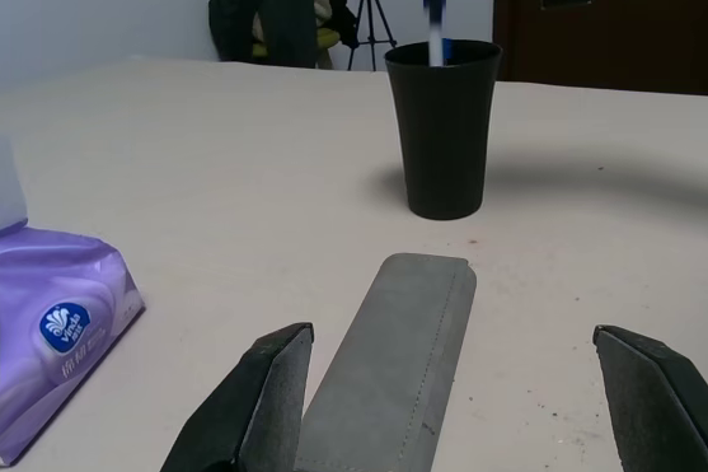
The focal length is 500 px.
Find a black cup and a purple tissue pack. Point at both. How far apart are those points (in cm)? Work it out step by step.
Black cup: pixel (440, 103), depth ≈ 32.1 cm
Purple tissue pack: pixel (70, 298), depth ≈ 25.2 cm
Gap in the image plane ≈ 22.9 cm
Depth gap = 32.1 - 25.2 = 6.9 cm
Straight-line distance = sqrt(gap in the image plane^2 + depth gap^2) = sqrt(22.9^2 + 6.9^2) = 23.9 cm
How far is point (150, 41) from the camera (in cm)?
148.2
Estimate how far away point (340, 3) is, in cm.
160.1
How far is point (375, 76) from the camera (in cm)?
75.6
